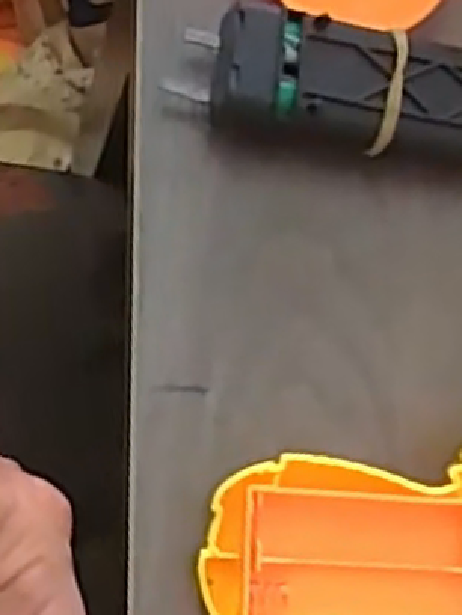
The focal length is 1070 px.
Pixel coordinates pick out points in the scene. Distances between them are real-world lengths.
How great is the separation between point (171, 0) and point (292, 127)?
0.168ft

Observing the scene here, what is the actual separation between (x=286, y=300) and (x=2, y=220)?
0.164 m

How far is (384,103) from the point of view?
0.278 metres

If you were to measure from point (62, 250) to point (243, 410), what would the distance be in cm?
16.3

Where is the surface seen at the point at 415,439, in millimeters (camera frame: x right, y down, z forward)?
(49, 35, 294)

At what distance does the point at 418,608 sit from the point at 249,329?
7.9cm

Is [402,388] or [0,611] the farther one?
[402,388]

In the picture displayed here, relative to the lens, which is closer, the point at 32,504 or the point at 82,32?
the point at 32,504

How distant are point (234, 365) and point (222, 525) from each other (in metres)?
0.043

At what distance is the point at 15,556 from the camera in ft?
0.826

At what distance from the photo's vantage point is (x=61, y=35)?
0.604m

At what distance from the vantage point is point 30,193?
1.409 ft

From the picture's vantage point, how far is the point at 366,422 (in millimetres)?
290

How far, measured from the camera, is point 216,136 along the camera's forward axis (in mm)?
288

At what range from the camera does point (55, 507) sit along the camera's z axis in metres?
0.264

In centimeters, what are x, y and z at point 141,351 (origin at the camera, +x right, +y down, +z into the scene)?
(-2.3, 1.1, 27.6)

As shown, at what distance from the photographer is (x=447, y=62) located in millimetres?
287

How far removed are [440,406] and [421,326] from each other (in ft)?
0.072

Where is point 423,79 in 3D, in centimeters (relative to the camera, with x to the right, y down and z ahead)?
(5.1, -6.0, 28.2)

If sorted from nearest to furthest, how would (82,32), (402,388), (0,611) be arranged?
(0,611) < (402,388) < (82,32)

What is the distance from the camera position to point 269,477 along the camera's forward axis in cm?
25.7

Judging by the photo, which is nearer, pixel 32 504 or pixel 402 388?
pixel 32 504

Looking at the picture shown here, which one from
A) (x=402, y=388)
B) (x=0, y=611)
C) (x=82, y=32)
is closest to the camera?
(x=0, y=611)
